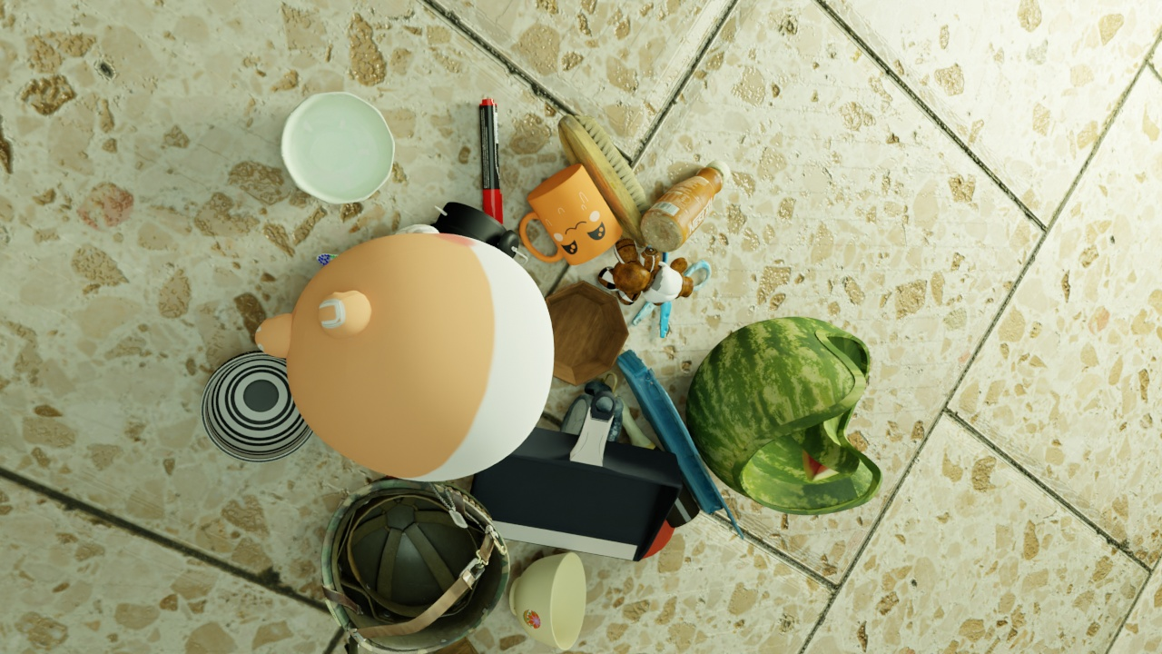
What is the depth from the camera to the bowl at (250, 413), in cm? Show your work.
Edges: (233, 357), (272, 460)
Actual size across the line of sight ≈ 12.1 cm
Size in pixels = √((272 - 233)² + (460 - 357)²) = 110 px
Focal length ≈ 830 px
Distance from the camera = focal length × actual size / size in pixels = 830 × 12.1 / 110 = 91.3 cm
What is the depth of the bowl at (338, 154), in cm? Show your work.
Edges: (280, 148), (395, 148)
Actual size across the line of sight ≈ 12.3 cm
Size in pixels = 395 - 280 = 115 px
Distance from the camera = focal length × actual size / size in pixels = 830 × 12.3 / 115 = 88.8 cm
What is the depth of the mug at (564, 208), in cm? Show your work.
Edges: (525, 247), (603, 197)
Actual size across the line of sight ≈ 11.2 cm
Size in pixels = √((603 - 525)² + (247 - 197)²) = 93 px
Distance from the camera = focal length × actual size / size in pixels = 830 × 11.2 / 93 = 100.0 cm
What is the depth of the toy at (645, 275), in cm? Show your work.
Edges: (597, 279), (692, 280)
Actual size across the line of sight ≈ 12.0 cm
Size in pixels = √((692 - 597)² + (280 - 279)²) = 95 px
Distance from the camera = focal length × actual size / size in pixels = 830 × 12.0 / 95 = 104.8 cm
